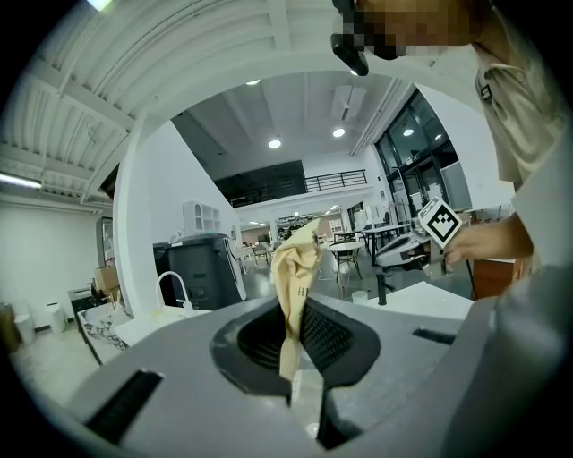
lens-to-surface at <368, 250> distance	3.62 metres
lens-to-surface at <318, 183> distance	6.67 metres
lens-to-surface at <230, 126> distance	5.09 metres
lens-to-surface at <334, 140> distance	6.26 metres
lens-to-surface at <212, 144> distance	5.75 metres
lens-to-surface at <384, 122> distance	3.75 metres
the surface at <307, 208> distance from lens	7.14 metres
